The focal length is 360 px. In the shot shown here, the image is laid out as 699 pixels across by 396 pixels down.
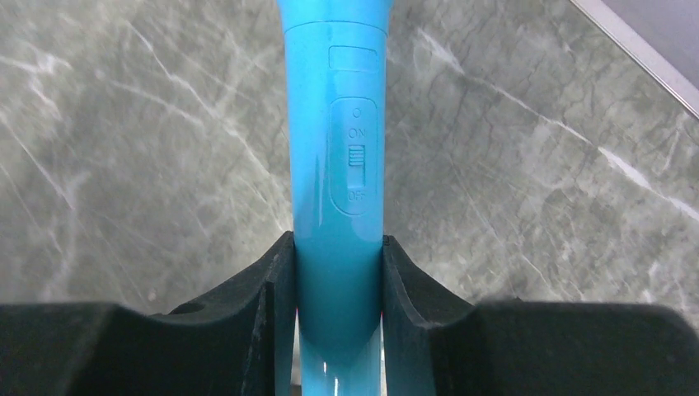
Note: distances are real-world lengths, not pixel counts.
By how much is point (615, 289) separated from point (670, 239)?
3.7cm

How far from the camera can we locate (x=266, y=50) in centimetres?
18.8

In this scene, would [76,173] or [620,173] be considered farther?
[76,173]

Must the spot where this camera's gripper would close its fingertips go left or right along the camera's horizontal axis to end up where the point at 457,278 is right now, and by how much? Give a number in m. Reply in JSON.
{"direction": "right", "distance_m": 0.060}

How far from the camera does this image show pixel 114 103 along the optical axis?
19.7 centimetres

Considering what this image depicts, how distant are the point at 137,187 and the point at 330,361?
151 mm

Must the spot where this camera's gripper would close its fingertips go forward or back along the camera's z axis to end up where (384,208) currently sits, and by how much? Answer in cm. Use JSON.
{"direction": "forward", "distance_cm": 4.1}

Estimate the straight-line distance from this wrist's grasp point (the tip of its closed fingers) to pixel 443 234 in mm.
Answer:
65

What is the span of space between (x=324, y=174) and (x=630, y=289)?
0.177 metres

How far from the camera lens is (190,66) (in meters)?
0.192

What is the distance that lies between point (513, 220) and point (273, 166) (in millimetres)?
130

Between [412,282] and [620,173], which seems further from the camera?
[620,173]

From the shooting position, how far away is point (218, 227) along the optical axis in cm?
19.8

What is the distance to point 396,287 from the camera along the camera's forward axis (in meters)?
0.089

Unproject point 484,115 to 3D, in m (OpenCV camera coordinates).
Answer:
(0.066, -0.041, 0.183)

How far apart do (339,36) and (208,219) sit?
0.134 m

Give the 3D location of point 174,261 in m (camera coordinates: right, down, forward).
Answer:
(-0.103, 0.037, 0.202)

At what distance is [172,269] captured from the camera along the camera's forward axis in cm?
20.3

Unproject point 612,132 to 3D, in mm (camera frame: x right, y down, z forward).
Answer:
(129, -32, 179)

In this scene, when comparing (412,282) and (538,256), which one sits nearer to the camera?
(412,282)

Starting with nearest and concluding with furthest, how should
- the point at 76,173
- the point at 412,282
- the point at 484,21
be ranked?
1. the point at 412,282
2. the point at 484,21
3. the point at 76,173

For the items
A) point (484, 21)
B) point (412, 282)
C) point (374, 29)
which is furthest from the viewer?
point (484, 21)

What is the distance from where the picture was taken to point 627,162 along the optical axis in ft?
0.588

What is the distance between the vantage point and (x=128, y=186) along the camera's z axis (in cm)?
20.0

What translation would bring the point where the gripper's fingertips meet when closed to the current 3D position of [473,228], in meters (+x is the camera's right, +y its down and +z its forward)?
(0.067, -0.002, 0.039)

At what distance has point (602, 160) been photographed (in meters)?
0.180

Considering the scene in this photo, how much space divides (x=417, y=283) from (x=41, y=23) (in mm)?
247
